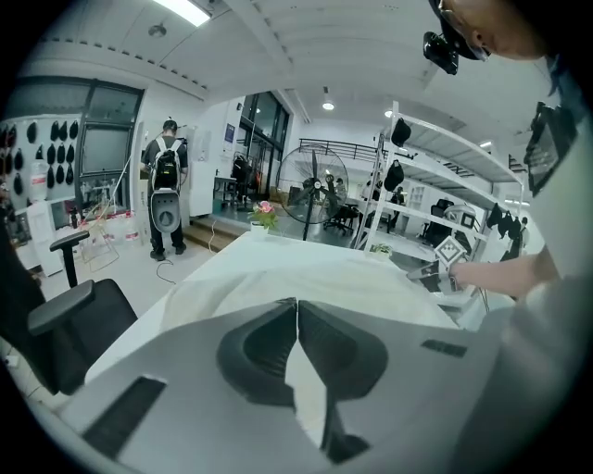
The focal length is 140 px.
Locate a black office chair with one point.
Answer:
(69,319)

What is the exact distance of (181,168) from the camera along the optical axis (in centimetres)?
127.2

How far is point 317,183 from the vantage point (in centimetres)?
127.1

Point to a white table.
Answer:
[142,321]

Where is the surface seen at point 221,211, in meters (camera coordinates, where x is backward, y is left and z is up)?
(-2.952, 1.670, 0.508)

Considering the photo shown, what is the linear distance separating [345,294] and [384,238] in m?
1.41

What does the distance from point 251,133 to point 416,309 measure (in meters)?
5.37

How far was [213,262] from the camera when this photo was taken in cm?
35.9

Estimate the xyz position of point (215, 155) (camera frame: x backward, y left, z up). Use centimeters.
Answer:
(-273.5, 184.6, 180.3)

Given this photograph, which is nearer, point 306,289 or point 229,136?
point 306,289

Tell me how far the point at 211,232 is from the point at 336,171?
6.778 ft

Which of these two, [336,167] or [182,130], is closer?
[336,167]

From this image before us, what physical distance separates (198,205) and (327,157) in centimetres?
238.1

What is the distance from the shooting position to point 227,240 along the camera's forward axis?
1996mm

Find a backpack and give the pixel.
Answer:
(168,170)

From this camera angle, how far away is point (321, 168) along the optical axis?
52.07 inches

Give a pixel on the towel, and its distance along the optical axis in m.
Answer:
[315, 273], 0.409 m

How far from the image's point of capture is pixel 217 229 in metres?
2.12

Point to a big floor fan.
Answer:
(313,189)

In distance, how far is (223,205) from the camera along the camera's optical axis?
137.33 inches

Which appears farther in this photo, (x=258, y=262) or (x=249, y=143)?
(x=249, y=143)

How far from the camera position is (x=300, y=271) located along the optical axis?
404 millimetres
